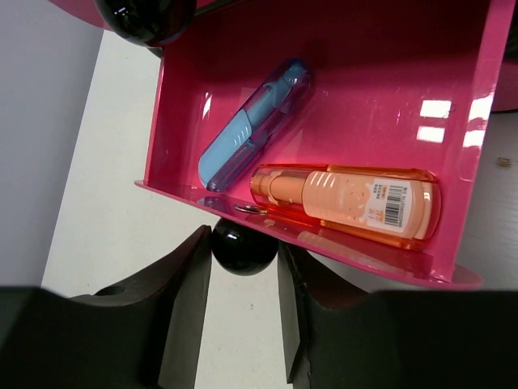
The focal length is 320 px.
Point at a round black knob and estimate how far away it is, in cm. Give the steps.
Location: (244, 250)
Endpoints: (211, 239), (270, 261)
Apparent size = sqrt((270 - 211)**2 + (261 - 239)**2) = 63 px
Real size ~ 2.7 cm
Depth = focal length * real size / apparent size = 320 * 2.7 / 63 = 13.7 cm
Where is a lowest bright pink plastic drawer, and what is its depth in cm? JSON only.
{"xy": [407, 69], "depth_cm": 11.5}
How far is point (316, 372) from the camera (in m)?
0.068
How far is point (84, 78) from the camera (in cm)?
67.2
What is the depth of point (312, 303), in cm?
6.4
